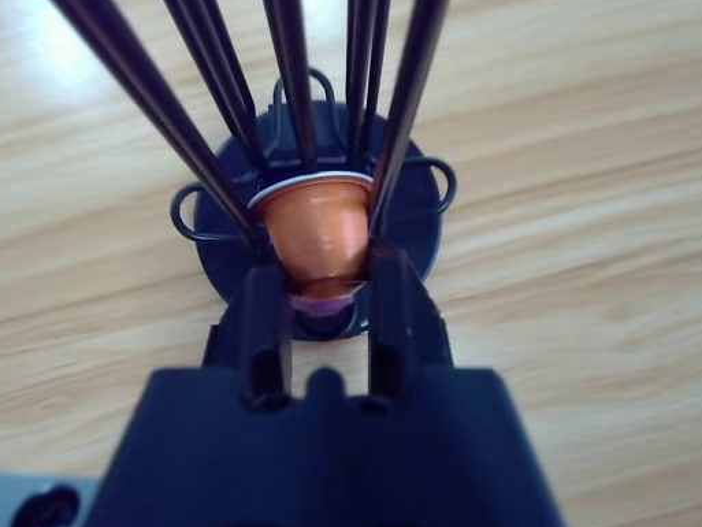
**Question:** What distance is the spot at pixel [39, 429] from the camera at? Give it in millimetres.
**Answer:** ~170 mm

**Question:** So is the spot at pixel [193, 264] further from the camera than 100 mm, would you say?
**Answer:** Yes

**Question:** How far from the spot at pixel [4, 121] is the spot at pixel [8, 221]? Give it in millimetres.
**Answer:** ~55 mm

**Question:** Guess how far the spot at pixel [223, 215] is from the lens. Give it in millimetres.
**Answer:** ~179 mm

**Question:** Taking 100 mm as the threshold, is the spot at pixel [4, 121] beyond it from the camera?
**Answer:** Yes

